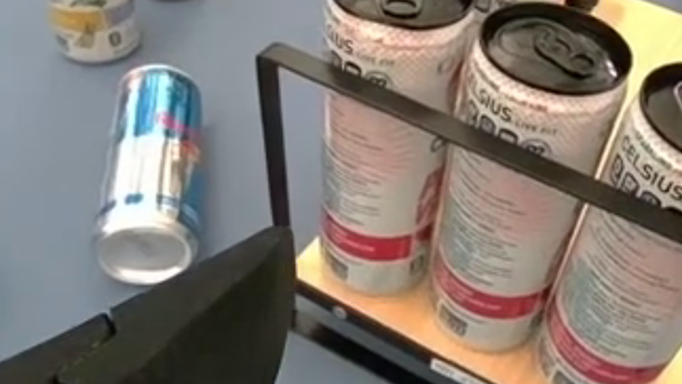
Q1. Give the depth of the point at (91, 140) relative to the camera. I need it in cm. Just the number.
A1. 48.0

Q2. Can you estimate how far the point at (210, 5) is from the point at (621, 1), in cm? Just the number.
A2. 36.2

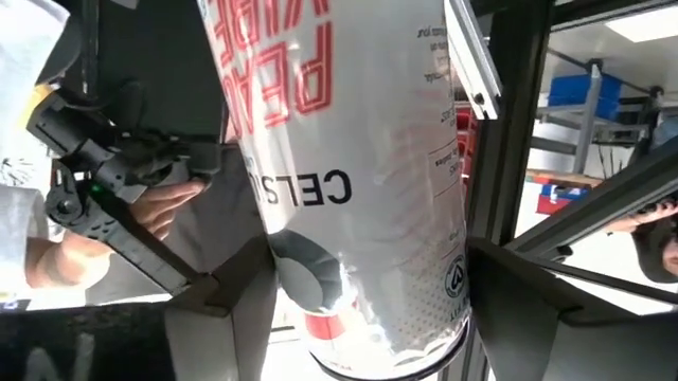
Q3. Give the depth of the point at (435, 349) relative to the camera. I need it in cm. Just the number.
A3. 8.7

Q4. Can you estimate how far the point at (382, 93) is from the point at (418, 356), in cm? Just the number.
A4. 6.5

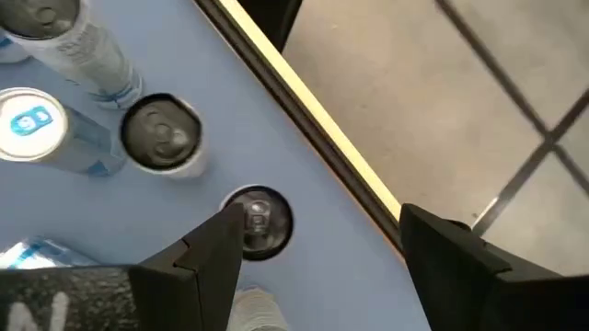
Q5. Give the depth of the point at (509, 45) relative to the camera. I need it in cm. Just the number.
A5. 150.3

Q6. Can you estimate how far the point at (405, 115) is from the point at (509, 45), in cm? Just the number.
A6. 74.5

